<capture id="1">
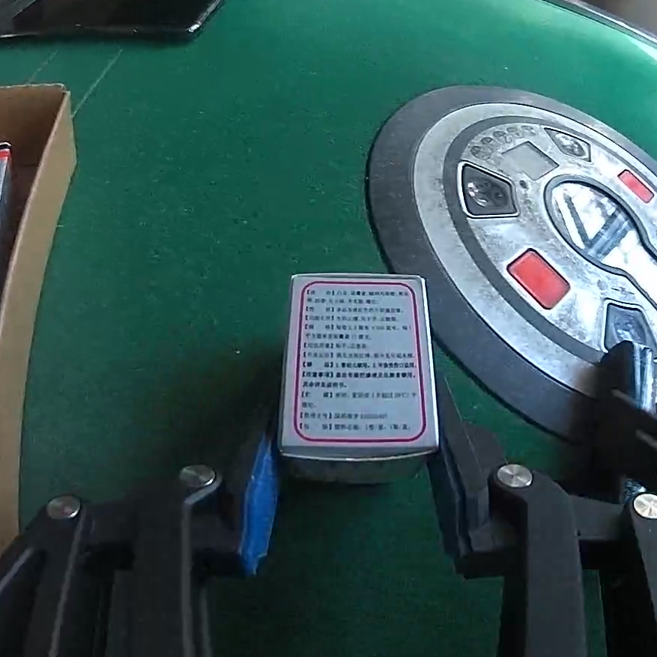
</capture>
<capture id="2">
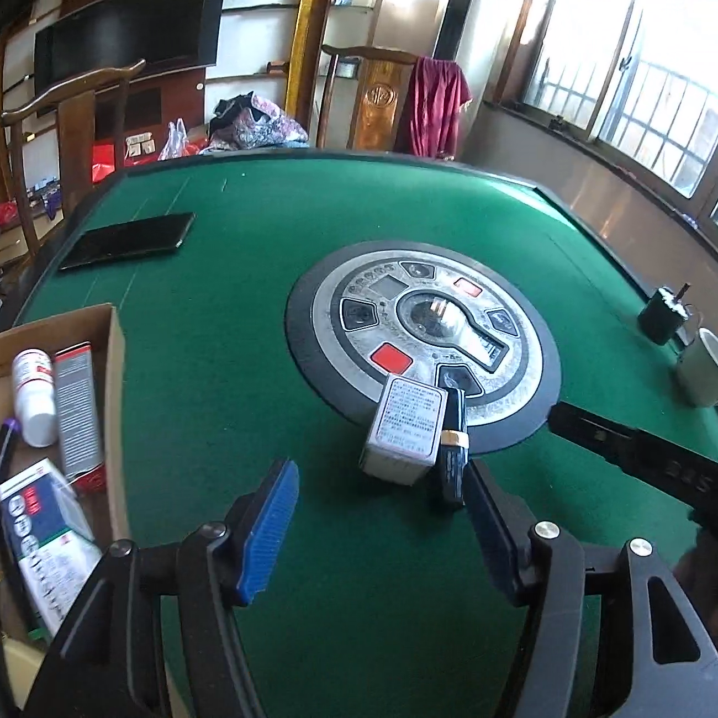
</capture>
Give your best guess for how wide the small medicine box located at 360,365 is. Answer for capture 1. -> The width of the small medicine box located at 360,365 is 0.034 metres.
